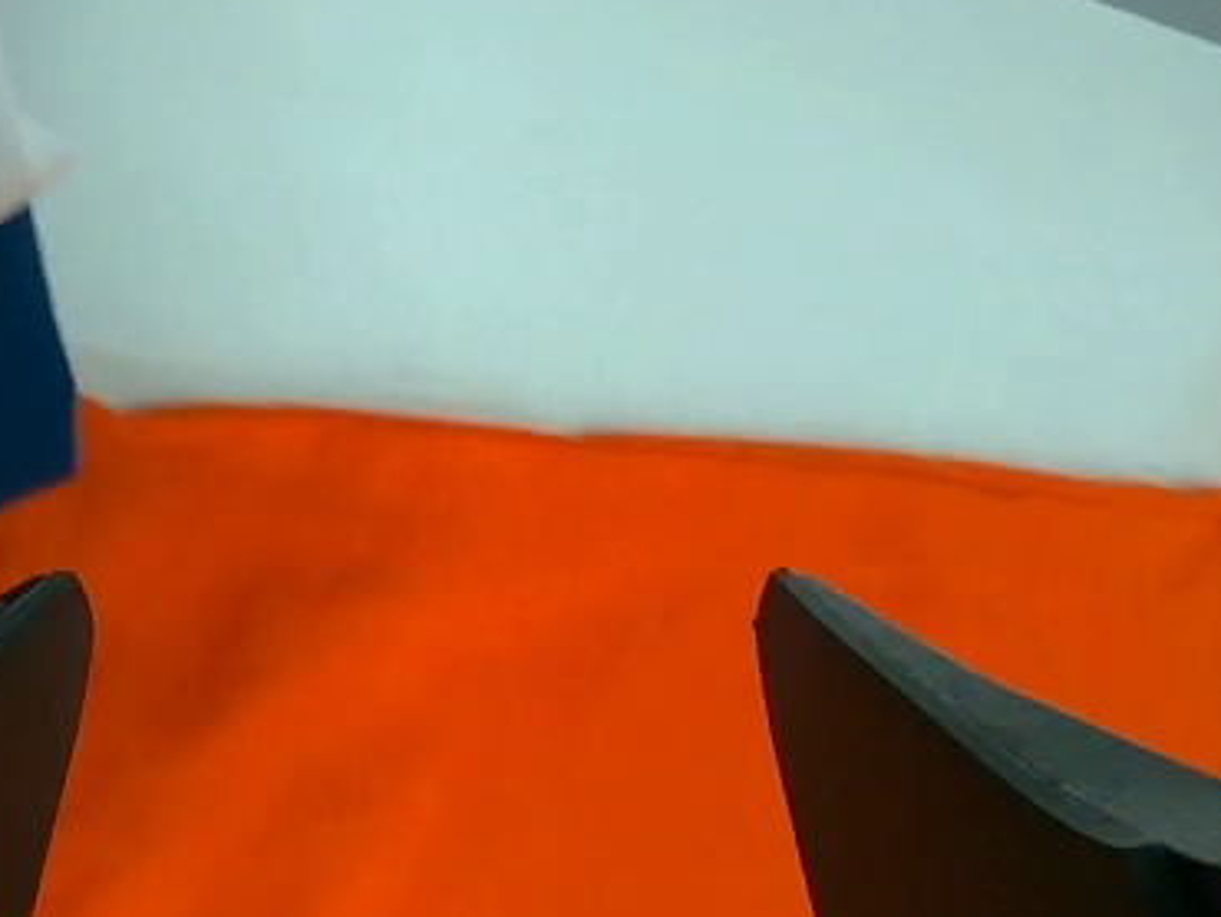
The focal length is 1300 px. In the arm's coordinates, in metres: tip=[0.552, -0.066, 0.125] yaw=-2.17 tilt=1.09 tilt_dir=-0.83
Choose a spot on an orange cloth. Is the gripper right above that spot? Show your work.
Orange cloth: at (460, 766)
Going straight down, the gripper lands at: (200, 625)
Error right in the image ≈ 0.055 m
Error up in the image ≈ -0.028 m
Image right, in the arm's axes = (cos(yaw), sin(yaw)) = (cos(-2.17), sin(-2.17)) = (-0.564, -0.826)
Image up, in the arm's axes = (-sin(yaw), cos(yaw)) = (0.826, -0.564)
Move = error right × image right + error up × image up = 0.055 × (-0.564, -0.826) + (-0.028) × (0.826, -0.564) = (-0.054, -0.030) m
Goal = tip + move = (0.552, -0.066) + (-0.054, -0.030) = (0.498, -0.096) m
Distance to move = √((-0.054)² + (-0.030)²) = 0.062 m
Lined up (within 0.02 m)? 0.062 ≥ 0.02, so no
